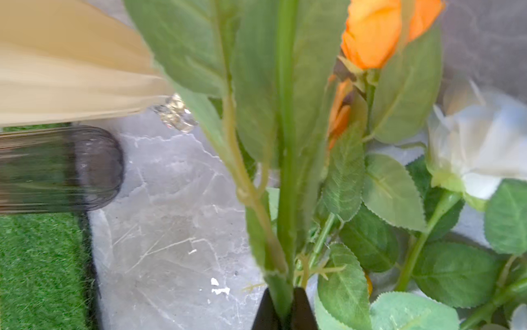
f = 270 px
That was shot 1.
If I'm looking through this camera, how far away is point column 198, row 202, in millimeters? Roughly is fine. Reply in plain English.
About 299 mm from the camera.

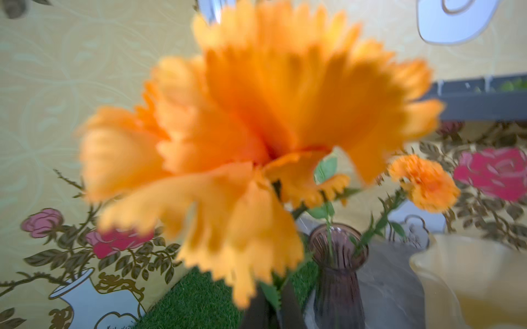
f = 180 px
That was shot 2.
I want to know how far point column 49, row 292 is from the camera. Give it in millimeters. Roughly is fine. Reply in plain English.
Estimated at 336 mm.

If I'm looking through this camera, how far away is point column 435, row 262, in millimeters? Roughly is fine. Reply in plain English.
276 mm.

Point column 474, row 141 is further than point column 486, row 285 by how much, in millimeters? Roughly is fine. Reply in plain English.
125 mm more distance.

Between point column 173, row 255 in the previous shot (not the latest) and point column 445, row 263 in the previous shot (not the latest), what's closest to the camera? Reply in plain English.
The nearer one is point column 445, row 263 in the previous shot (not the latest).

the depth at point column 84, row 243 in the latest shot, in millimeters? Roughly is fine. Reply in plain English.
Estimated at 369 mm.

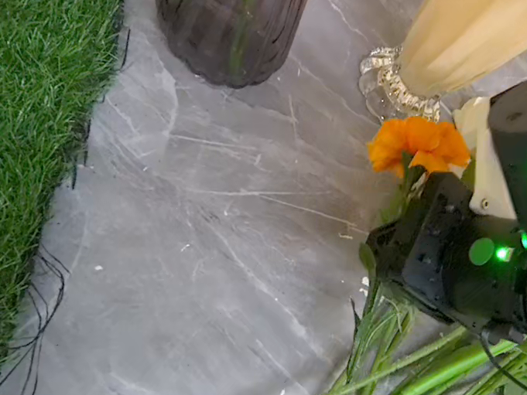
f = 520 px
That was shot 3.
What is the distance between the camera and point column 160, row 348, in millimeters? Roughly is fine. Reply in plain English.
Roughly 335 mm from the viewpoint.

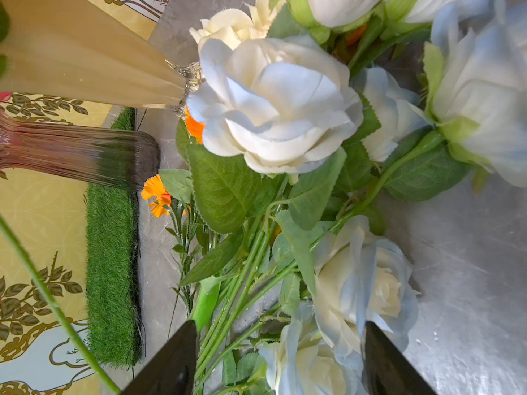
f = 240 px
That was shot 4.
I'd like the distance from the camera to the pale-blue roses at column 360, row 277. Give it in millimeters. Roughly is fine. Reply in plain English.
I'd estimate 134 mm.

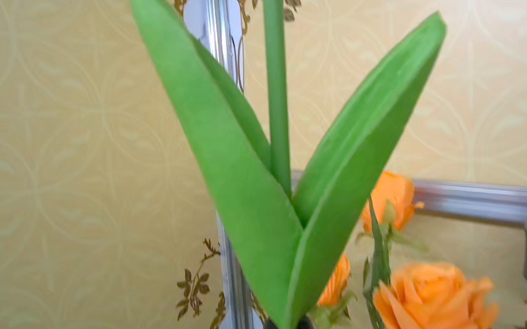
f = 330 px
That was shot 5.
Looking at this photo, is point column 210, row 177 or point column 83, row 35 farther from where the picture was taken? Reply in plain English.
Point column 83, row 35 lies farther out.

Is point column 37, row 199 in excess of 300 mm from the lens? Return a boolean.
true

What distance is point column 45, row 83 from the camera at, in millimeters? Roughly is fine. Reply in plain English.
452 mm or so.

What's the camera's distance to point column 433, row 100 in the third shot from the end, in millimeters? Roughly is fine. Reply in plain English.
It's 490 mm away.

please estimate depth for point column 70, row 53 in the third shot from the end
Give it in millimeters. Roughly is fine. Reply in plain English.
Looks like 379 mm.

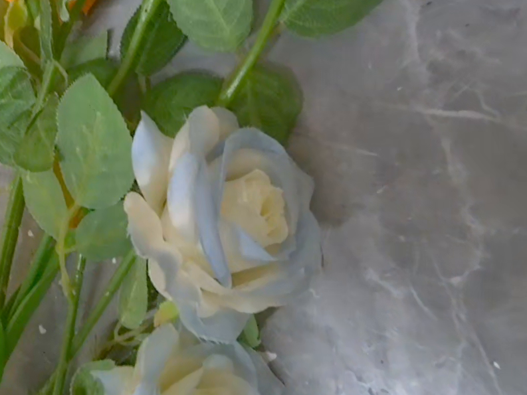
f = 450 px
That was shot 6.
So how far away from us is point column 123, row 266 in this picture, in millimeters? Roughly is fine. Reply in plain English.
218 mm, roughly.

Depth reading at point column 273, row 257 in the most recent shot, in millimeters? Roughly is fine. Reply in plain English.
Roughly 148 mm from the viewpoint.

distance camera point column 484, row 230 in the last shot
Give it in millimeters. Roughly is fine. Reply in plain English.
Estimated at 168 mm.

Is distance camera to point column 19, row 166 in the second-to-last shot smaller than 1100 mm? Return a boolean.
true

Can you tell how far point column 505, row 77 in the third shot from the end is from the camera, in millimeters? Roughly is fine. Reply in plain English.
I'd estimate 92 mm.

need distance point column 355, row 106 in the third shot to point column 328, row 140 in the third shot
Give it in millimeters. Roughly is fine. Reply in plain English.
Best guess: 53 mm.

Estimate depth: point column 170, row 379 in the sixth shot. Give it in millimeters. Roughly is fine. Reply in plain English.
Looks like 157 mm.

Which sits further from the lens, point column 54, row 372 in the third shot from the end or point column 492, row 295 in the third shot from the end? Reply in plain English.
The more distant is point column 54, row 372 in the third shot from the end.

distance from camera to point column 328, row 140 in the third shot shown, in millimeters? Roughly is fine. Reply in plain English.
About 451 mm from the camera.

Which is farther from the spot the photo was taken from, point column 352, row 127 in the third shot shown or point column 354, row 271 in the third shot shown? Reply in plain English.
Looks like point column 352, row 127 in the third shot shown.

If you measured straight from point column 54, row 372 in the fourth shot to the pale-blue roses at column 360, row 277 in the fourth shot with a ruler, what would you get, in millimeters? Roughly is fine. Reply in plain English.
789 mm or so.

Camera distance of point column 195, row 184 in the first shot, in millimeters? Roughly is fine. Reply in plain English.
Roughly 301 mm from the viewpoint.

